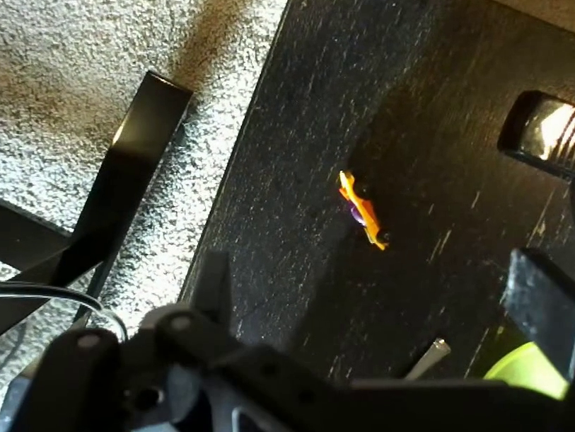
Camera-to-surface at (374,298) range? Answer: 0.464 m
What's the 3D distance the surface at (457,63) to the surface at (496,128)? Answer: 0.064 m
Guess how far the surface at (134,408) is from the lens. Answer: 0.113 m
